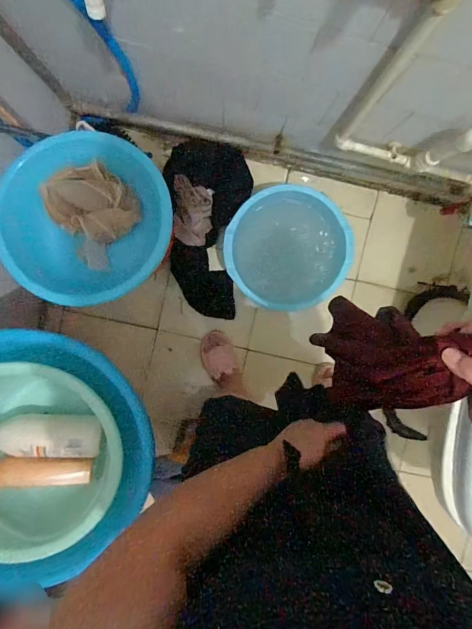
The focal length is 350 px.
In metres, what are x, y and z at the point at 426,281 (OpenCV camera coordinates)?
(0.628, -0.112, 1.137)

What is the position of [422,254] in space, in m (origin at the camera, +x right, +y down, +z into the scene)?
(0.619, -0.201, 1.142)

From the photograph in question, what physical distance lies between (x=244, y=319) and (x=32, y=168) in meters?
0.69

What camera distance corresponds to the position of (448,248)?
111.1 cm

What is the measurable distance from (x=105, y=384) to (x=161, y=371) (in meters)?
0.48

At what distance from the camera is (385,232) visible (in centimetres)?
113.1

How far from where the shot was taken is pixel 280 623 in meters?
0.40

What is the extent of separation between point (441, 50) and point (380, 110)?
17.2 cm

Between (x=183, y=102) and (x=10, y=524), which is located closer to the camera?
(x=10, y=524)

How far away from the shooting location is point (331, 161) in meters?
0.91

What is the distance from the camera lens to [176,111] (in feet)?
2.80

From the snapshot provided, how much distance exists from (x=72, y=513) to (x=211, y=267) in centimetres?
68.5

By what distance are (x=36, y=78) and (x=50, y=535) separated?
0.94 m

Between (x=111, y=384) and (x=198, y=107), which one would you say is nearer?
(x=111, y=384)

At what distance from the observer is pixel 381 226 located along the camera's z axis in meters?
1.12

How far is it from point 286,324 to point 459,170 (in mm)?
615

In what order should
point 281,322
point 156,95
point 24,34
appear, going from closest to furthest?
point 24,34 → point 156,95 → point 281,322

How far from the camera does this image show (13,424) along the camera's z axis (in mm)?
710

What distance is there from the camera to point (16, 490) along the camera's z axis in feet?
2.36

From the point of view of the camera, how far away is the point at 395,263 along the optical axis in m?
1.15

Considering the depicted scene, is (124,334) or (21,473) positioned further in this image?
(124,334)

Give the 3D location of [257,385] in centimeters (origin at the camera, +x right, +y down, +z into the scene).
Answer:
(6.9, 22.3, 113.3)

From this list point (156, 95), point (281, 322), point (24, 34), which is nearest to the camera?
point (24, 34)
